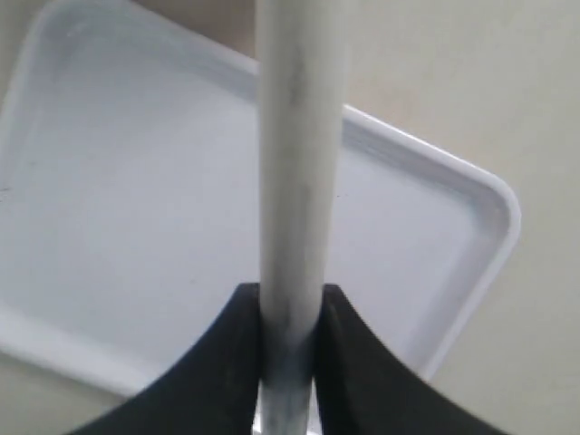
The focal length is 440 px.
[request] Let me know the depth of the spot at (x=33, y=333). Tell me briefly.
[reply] In camera coordinates, the spot at (x=33, y=333) has a depth of 25 cm.
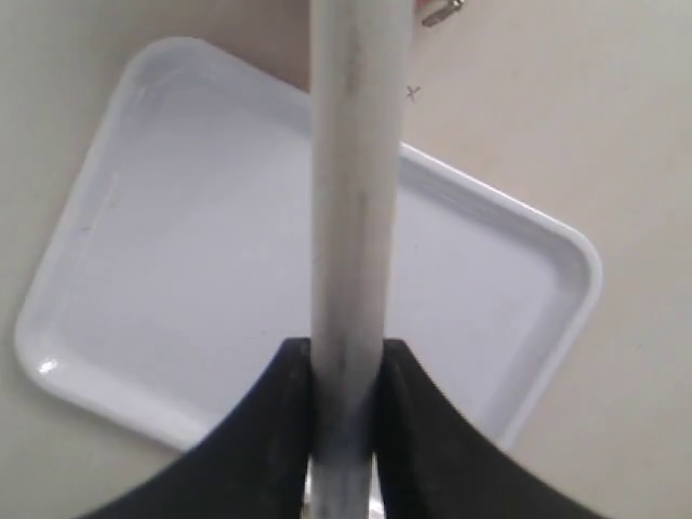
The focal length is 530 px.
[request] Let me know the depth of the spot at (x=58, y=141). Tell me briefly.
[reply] In camera coordinates, the spot at (x=58, y=141) has a depth of 26 cm.
